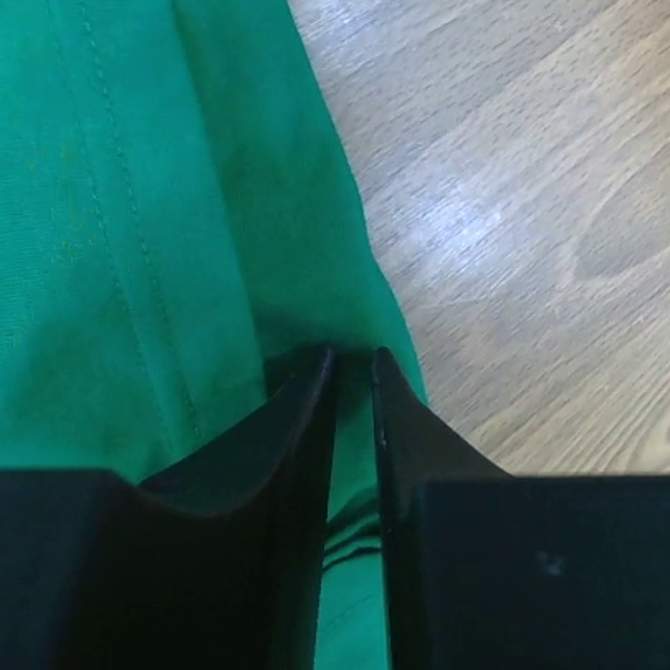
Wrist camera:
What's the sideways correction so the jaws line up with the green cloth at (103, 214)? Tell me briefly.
My estimate is 4.7 cm left.
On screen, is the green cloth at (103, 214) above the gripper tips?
Yes.
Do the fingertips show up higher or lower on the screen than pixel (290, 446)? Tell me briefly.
The fingertips are higher in the photo.
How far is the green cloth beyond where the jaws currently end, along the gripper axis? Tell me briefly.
0.8 cm forward.
